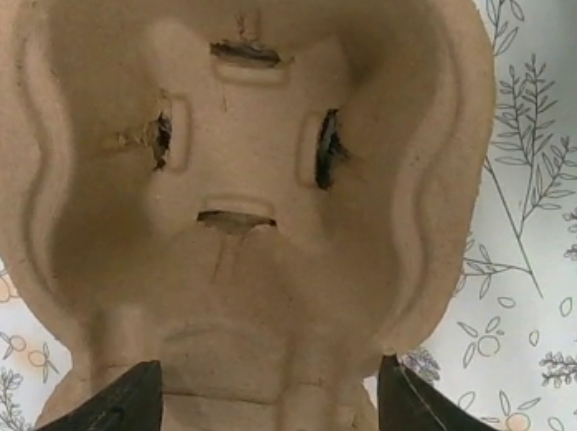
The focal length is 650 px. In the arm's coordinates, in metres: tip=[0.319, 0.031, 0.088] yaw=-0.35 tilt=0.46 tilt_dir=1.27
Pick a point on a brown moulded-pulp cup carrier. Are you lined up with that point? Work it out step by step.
Brown moulded-pulp cup carrier: pixel (238, 85)
Where the gripper would land: (270, 359)
Error right in the image ≈ -0.010 m
Error up in the image ≈ 0.058 m
Image right, in the arm's axes = (cos(yaw), sin(yaw)) = (cos(-0.35), sin(-0.35)) = (0.939, -0.343)
Image up, in the arm's axes = (-sin(yaw), cos(yaw)) = (0.343, 0.939)
Move = error right × image right + error up × image up = -0.010 × (0.939, -0.343) + 0.058 × (0.343, 0.939) = (0.011, 0.058) m
Goal = tip + move = (0.319, 0.031) + (0.011, 0.058) = (0.330, 0.089) m
Distance to move = √(0.011² + 0.058²) = 0.059 m
Lined up (within 0.02 m)? 0.059 ≥ 0.02, so no
